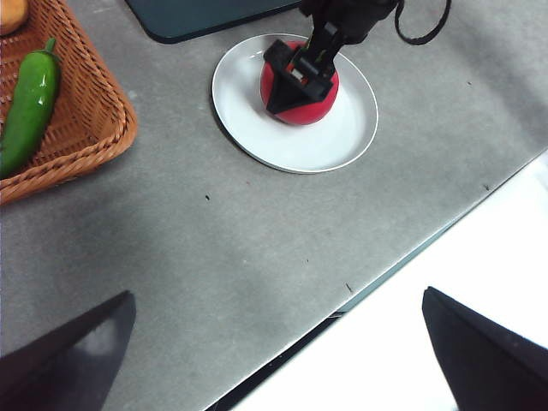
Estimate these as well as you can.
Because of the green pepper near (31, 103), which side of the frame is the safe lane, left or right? right
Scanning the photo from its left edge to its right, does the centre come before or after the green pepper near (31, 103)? after
